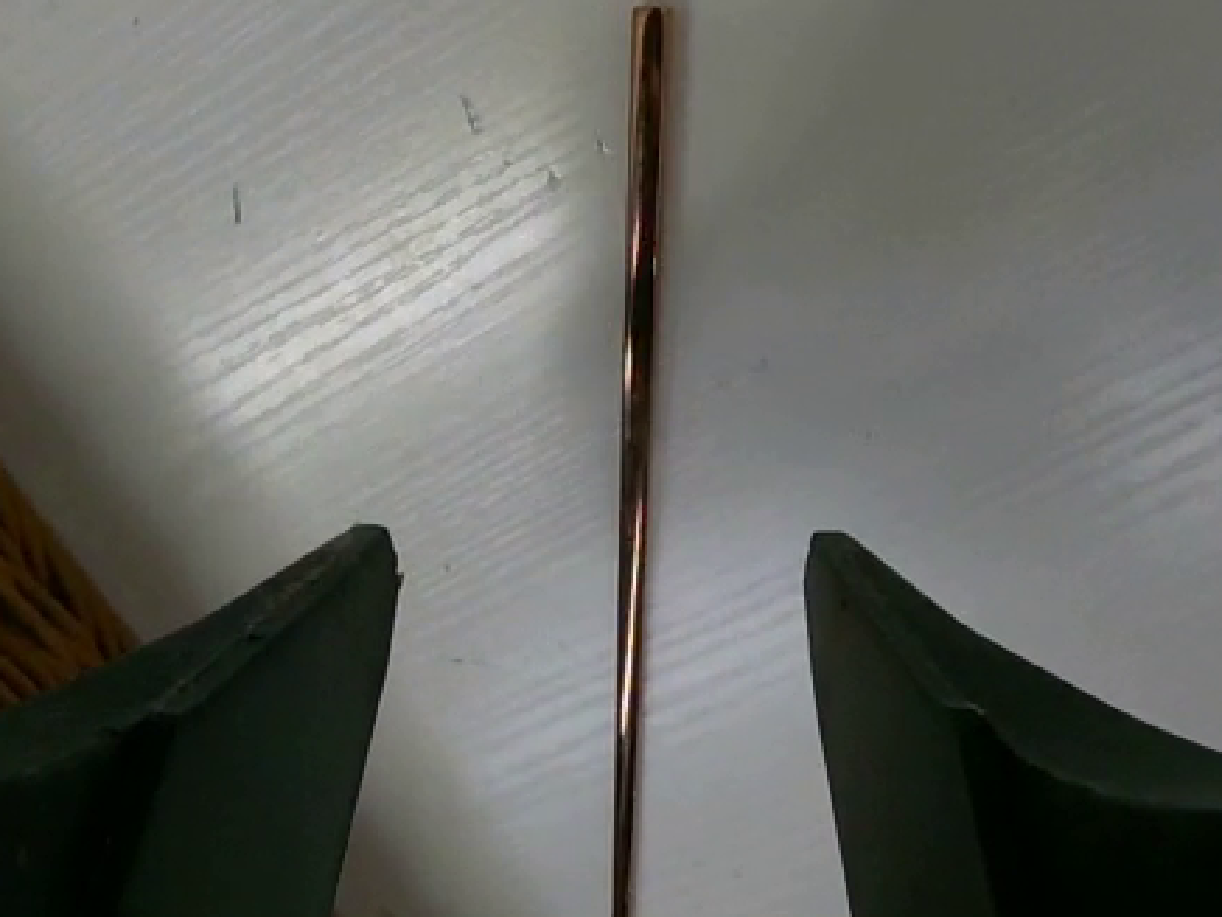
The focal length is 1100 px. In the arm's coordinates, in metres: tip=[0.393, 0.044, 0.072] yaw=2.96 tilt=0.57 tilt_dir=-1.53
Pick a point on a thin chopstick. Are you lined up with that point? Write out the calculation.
Thin chopstick: pixel (648, 21)
Going straight down, the gripper lands at: (650, 423)
Gap right in the image ≈ -0.001 m
Gap up in the image ≈ 0.070 m
Image right, in the arm's axes = (cos(yaw), sin(yaw)) = (cos(2.96), sin(2.96)) = (-0.984, 0.181)
Image up, in the arm's axes = (-sin(yaw), cos(yaw)) = (-0.181, -0.984)
Move = gap right * image right + gap up * image up = -0.001 * (-0.984, 0.181) + 0.070 * (-0.181, -0.984) = (-0.012, -0.069) m
Target = tip + move = (0.393, 0.044) + (-0.012, -0.069) = (0.381, -0.025) m
Distance to move = sqrt((-0.012)^2 + (-0.069)^2) = 0.070 m
Lined up (within 0.02 m)? 0.070 >= 0.02, so no
